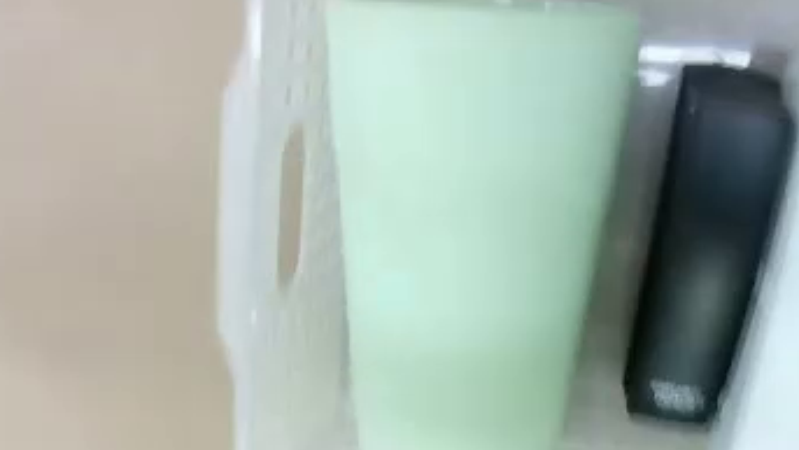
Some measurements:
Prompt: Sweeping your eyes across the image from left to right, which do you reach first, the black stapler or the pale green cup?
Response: the pale green cup

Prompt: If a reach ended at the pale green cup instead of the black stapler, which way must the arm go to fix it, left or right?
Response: right

